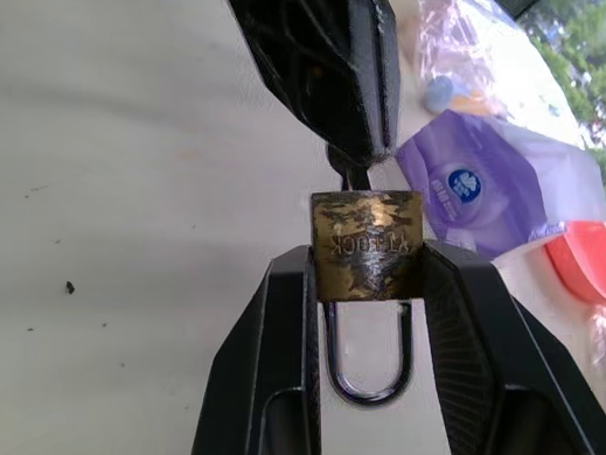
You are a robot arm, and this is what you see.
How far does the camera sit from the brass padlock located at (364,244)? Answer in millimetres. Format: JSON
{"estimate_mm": 98}

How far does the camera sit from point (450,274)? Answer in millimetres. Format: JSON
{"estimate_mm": 79}

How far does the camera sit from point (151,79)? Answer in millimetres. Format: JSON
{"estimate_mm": 246}

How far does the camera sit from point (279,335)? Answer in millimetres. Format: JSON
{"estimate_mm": 67}

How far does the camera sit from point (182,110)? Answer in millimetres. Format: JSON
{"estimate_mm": 246}

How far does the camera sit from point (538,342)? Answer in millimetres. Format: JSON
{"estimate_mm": 64}

